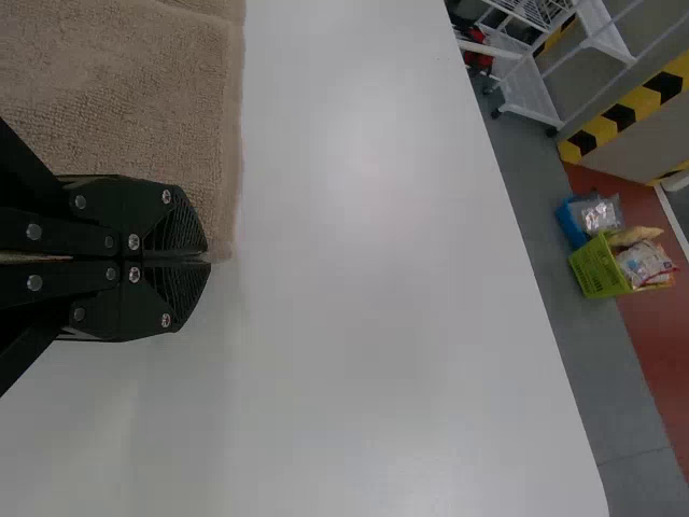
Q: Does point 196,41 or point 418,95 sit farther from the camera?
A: Point 418,95.
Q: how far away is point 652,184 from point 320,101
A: Approx. 112.3 inches.
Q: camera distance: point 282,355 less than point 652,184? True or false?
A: True.
